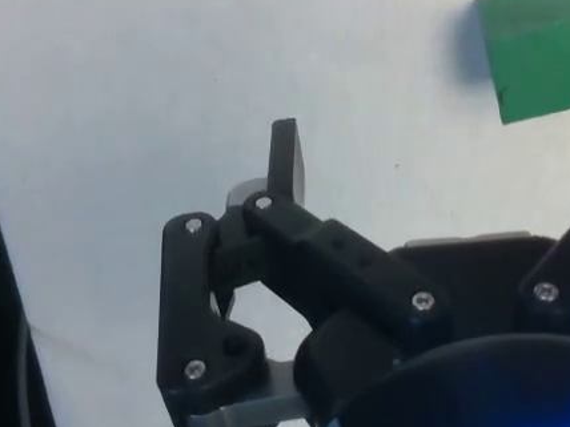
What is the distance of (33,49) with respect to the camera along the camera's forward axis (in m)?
0.47

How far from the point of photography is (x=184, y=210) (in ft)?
1.74

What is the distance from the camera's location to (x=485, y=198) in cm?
50.5

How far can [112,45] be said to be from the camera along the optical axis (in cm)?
46.2

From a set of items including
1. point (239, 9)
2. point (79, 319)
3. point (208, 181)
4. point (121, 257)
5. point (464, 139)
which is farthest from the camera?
point (79, 319)

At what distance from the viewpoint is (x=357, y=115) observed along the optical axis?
1.560ft

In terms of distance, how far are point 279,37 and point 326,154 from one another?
81mm

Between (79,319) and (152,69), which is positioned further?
(79,319)

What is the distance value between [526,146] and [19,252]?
0.34 m

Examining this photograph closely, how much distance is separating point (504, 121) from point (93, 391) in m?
0.41

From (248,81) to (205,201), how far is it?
94 millimetres

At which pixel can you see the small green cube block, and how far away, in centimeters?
[537, 47], 38.9 centimeters

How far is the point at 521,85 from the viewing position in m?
0.40

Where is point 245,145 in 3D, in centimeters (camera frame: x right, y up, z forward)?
(-2.4, 4.1, 49.5)

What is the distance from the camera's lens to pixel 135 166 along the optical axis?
51.2cm

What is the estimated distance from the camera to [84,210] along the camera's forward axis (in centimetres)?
53.8

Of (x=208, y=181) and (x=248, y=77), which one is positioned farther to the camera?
(x=208, y=181)

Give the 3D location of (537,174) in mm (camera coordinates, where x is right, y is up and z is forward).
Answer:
(154, 24, 492)
